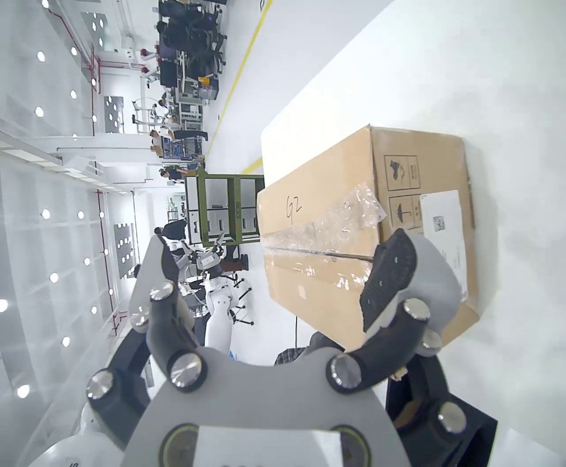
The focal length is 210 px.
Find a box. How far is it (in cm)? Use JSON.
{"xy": [325, 206], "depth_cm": 25.8}
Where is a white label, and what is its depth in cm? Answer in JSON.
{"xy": [441, 209], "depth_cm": 22.0}
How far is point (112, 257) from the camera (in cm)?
617.5
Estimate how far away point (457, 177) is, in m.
0.234
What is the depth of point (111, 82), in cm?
536.7
